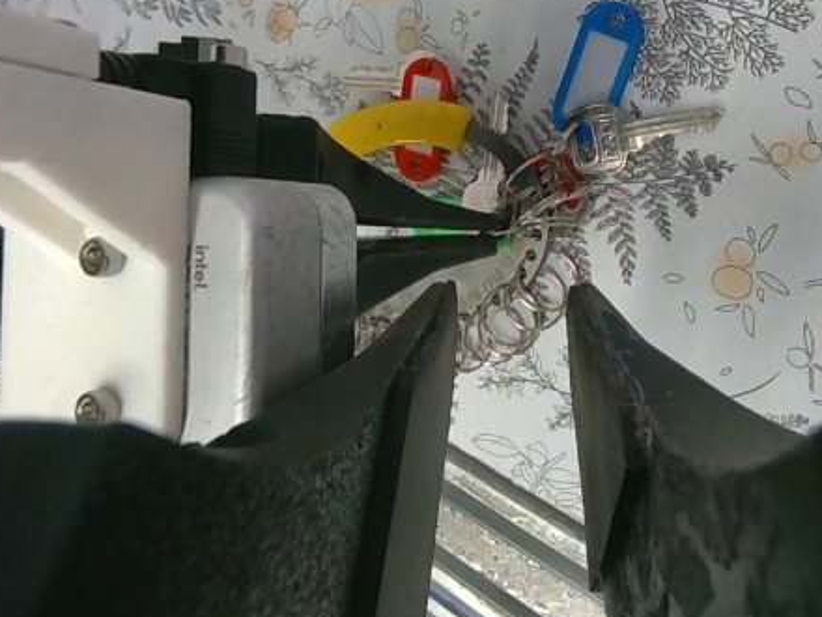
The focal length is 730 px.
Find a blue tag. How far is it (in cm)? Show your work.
Location: (608, 47)
Edges: (570, 58), (628, 80)
Apparent span = sqrt((628 - 570)^2 + (80 - 58)^2) = 62 px
True span: about 2.2 cm
Depth = focal length * true span / apparent span = 730 * 2.2 / 62 = 25.9 cm
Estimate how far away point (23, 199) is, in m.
0.100
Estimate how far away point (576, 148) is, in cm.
25.7
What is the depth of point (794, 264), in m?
0.225
